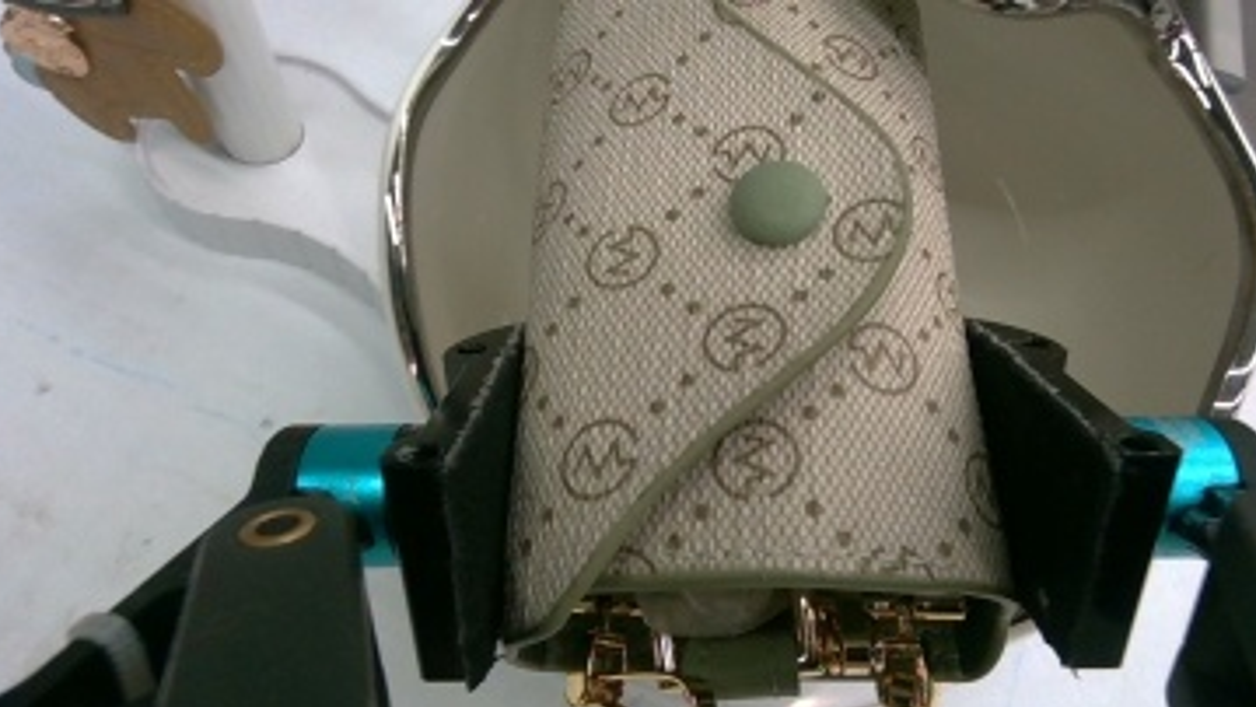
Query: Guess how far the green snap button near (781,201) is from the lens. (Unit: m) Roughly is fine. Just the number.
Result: 0.09
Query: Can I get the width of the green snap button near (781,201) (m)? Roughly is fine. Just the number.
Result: 0.01
